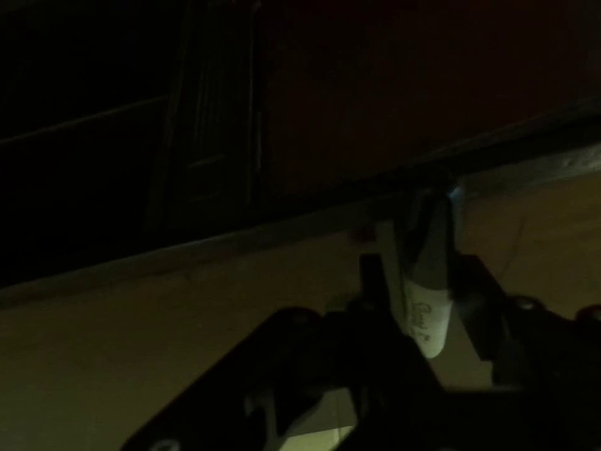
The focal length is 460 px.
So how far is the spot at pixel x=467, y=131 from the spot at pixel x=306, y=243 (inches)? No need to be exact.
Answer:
Best guess: 3 inches.
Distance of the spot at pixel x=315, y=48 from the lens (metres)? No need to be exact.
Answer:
It's roughly 0.23 metres from the lens.
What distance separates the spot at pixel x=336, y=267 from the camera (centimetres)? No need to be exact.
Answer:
I'd say 17 centimetres.
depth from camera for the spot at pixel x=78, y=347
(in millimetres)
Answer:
It's 210 millimetres away.
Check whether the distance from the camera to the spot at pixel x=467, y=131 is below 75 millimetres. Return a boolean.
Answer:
False
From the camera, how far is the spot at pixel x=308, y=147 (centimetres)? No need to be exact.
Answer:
It's about 19 centimetres away.
